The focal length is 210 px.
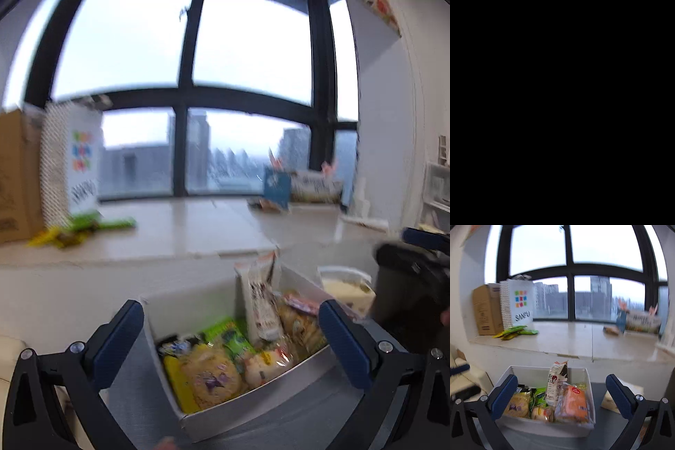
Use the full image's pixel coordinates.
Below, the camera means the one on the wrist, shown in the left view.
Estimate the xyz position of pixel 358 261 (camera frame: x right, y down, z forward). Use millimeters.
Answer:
(430, 112, 586)

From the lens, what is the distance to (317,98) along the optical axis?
919 millimetres

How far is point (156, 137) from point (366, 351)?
3.186 feet

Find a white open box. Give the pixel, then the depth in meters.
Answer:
[194,311], 0.350 meters

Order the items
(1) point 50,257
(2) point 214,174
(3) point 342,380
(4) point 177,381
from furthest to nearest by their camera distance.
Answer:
(2) point 214,174, (1) point 50,257, (3) point 342,380, (4) point 177,381

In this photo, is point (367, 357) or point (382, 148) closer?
point (367, 357)

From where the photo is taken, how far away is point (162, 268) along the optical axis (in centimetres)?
41.2

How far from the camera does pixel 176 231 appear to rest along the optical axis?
54.5cm

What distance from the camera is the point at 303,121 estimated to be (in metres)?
0.953

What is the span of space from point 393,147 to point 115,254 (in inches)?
38.62

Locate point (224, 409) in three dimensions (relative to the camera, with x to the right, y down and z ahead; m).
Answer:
(-0.003, 0.179, 0.150)

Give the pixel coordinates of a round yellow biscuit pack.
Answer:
(209,373)

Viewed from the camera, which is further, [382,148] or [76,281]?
[382,148]

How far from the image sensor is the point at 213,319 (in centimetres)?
37.3

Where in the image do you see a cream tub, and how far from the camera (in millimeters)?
(346, 287), 399 millimeters

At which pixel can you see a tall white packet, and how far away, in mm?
(260, 305), 309 mm

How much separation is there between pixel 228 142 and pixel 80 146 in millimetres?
642

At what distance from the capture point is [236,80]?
0.822 meters

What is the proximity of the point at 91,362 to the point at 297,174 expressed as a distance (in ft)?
2.700

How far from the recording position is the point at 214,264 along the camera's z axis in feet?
1.443

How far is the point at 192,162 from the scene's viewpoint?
93.2 centimetres
